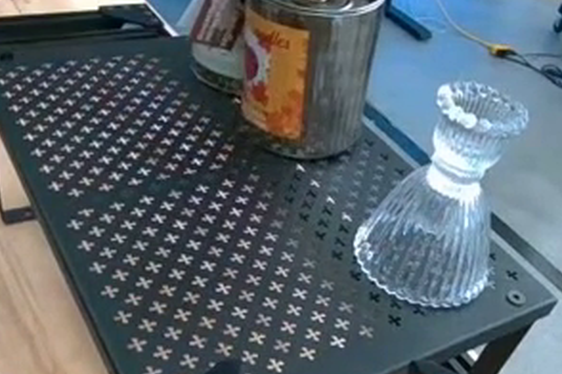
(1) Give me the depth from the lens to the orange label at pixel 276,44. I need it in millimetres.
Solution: 324 millimetres.
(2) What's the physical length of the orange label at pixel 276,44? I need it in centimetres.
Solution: 6.0 centimetres.
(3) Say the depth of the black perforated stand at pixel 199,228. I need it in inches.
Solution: 12.1 inches.
